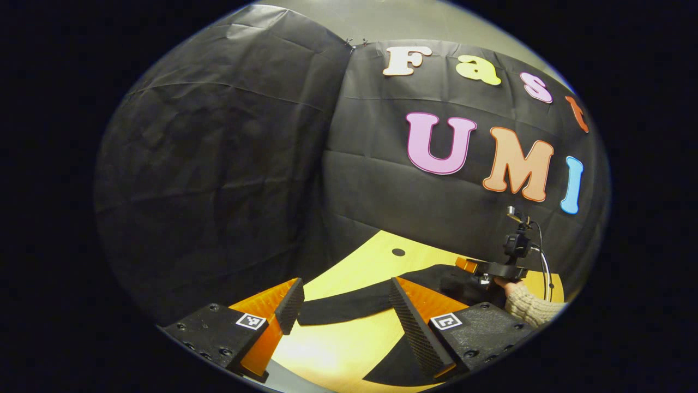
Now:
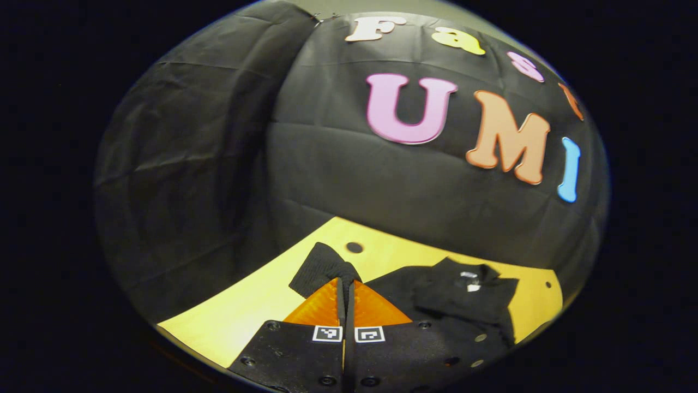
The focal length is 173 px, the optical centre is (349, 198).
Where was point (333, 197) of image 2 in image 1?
[379, 214]
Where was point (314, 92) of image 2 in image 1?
[362, 126]
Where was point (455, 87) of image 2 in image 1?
[475, 125]
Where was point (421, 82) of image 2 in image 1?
[449, 121]
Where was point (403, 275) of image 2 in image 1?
[434, 270]
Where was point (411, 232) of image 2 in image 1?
[440, 243]
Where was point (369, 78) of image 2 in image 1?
[408, 117]
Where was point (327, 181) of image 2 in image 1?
[375, 202]
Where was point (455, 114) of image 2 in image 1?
[474, 149]
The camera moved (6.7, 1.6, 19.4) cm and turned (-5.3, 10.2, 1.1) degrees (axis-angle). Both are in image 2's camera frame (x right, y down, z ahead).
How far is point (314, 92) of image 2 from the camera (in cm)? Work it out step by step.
Same point in image 1: (362, 126)
Lens distortion: too large to triangulate
Depth by eye ≈ 62.7 cm
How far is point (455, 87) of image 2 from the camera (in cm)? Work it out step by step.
Same point in image 1: (475, 125)
Lens distortion: too large to triangulate
Depth by eye ≈ 40.3 cm
